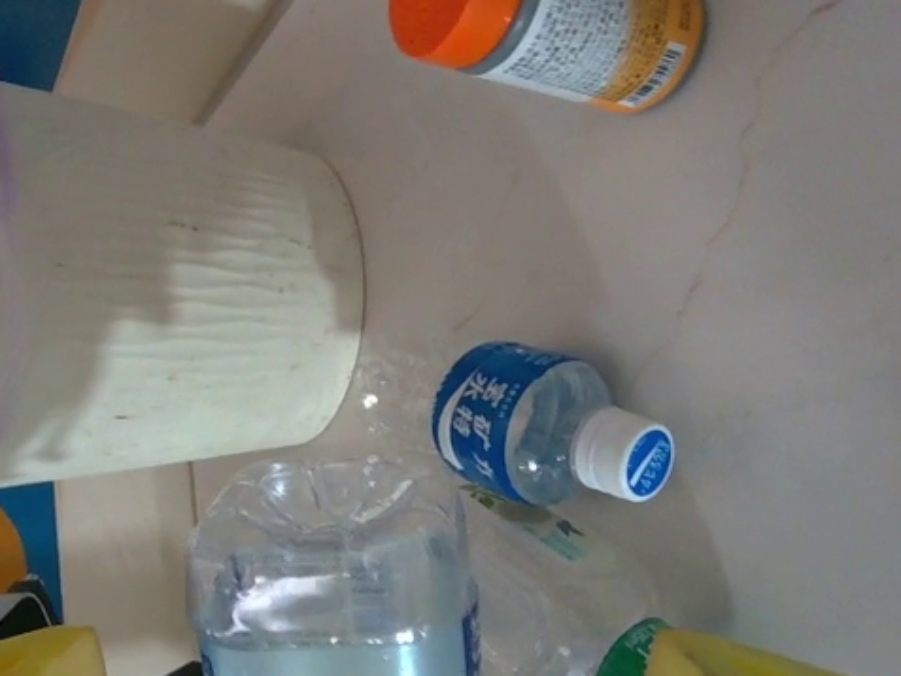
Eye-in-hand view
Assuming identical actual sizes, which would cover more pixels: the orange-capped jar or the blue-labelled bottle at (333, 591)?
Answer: the blue-labelled bottle
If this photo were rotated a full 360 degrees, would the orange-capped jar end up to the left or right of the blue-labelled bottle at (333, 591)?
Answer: right
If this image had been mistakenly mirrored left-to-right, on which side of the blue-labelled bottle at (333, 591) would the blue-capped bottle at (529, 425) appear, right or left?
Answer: left
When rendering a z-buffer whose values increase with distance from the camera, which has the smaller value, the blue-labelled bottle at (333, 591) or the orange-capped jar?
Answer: the blue-labelled bottle
